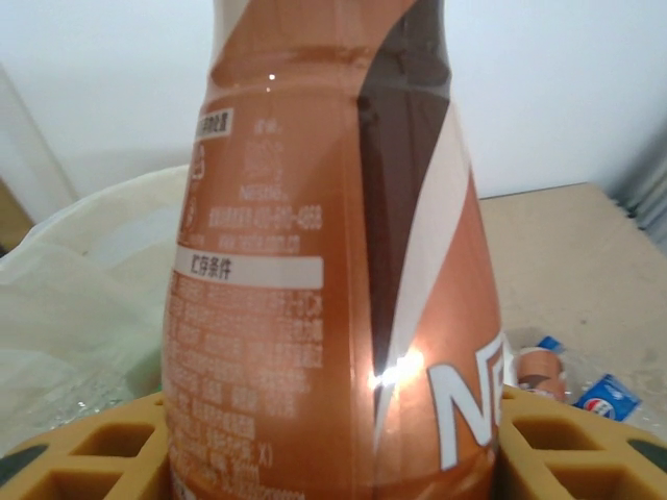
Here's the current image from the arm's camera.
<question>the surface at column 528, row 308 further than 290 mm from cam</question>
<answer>Yes.</answer>
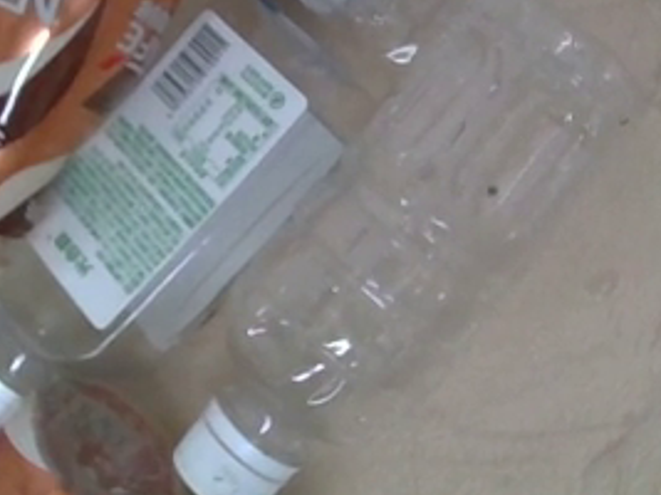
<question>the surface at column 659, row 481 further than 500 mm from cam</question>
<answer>No.</answer>
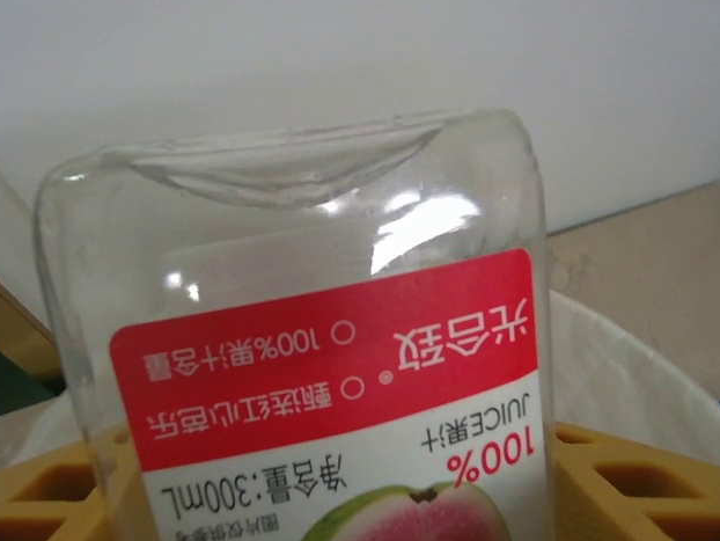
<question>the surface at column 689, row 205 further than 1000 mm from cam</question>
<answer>No.</answer>
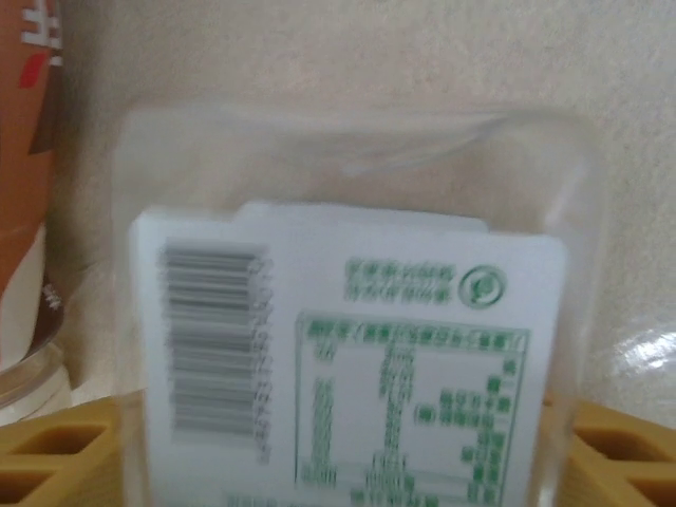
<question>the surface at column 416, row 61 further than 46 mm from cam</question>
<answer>Yes.</answer>
